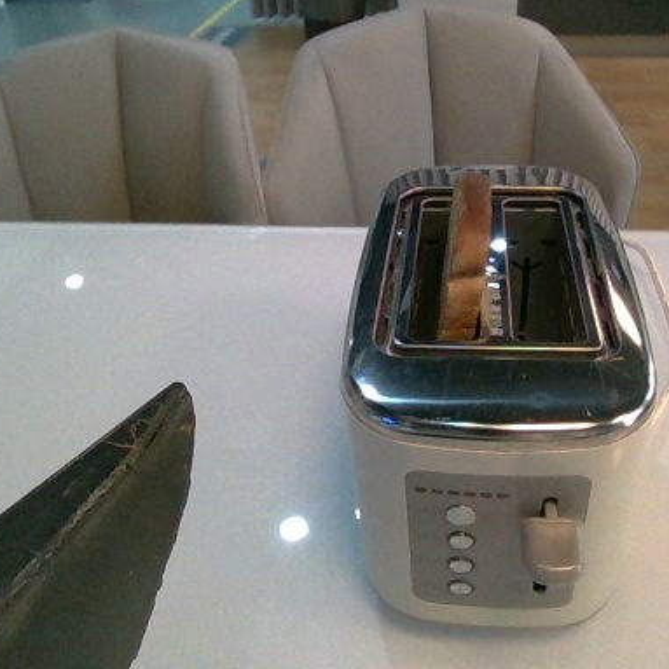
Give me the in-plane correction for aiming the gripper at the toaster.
2.4 cm right, 14.8 cm down
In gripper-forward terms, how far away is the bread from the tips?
26.5 cm
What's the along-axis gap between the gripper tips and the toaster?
14.4 cm
